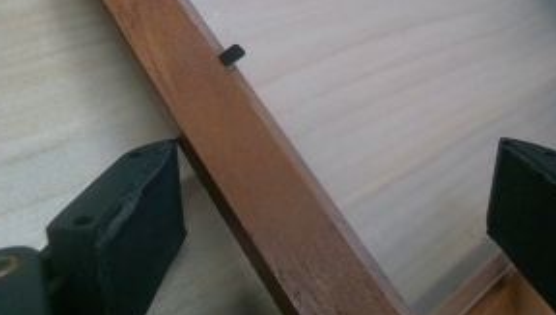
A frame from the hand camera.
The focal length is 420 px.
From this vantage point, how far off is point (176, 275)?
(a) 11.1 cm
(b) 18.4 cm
(a) 11.1 cm
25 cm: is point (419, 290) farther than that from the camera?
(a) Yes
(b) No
(b) No
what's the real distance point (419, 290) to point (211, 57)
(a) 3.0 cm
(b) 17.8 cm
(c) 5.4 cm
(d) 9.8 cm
(d) 9.8 cm
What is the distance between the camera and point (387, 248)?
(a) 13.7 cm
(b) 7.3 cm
(a) 13.7 cm
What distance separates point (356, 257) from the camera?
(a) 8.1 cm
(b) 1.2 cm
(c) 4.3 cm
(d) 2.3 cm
(a) 8.1 cm
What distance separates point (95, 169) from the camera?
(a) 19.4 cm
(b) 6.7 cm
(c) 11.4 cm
(c) 11.4 cm
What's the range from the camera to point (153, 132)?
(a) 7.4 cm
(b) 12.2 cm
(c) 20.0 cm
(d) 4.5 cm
(b) 12.2 cm
